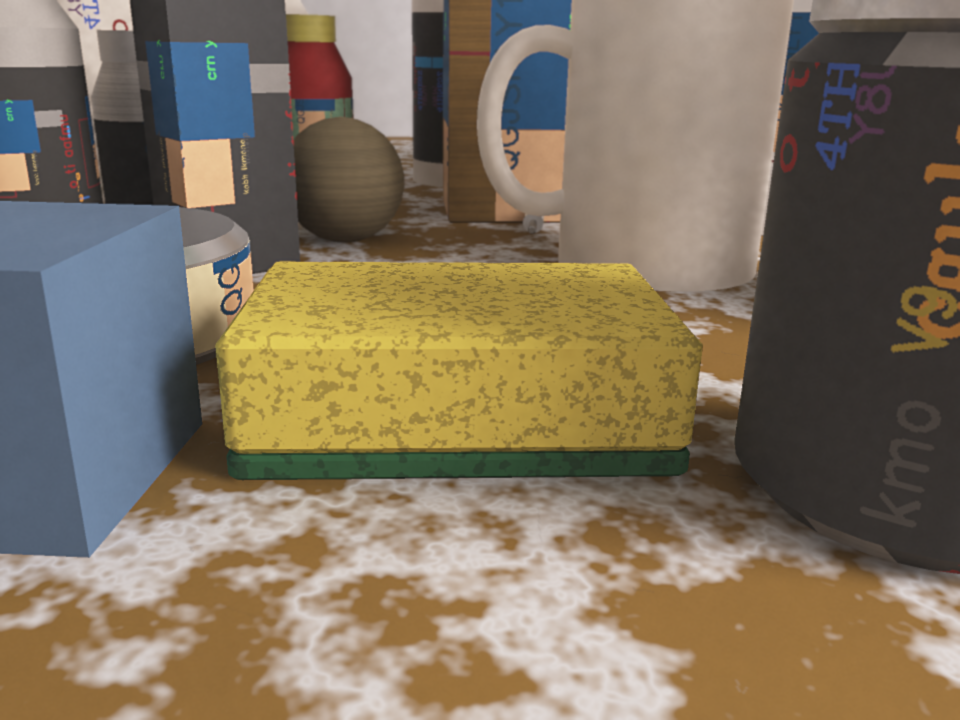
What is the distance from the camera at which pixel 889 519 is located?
0.494 feet

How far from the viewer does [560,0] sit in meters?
0.410

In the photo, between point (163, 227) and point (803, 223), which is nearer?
point (803, 223)

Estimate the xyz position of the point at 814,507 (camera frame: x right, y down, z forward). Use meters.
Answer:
(0.064, 0.028, 0.160)

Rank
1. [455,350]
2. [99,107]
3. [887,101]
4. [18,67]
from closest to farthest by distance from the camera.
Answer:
[887,101] → [455,350] → [18,67] → [99,107]

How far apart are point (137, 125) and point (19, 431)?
10.26 inches

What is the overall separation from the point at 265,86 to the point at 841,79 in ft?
0.779

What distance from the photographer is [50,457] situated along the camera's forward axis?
0.147 m

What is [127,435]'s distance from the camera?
0.168 m

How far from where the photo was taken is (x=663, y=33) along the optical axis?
0.298 m

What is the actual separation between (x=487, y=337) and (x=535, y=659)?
68 mm

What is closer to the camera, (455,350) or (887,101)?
(887,101)

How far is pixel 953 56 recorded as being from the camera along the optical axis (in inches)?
5.00

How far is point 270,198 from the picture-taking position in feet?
1.102

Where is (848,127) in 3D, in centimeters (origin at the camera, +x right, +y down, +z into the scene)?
(6.2, -3.9, 14.0)

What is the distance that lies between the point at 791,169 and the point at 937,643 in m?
0.085

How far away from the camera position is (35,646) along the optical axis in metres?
0.132
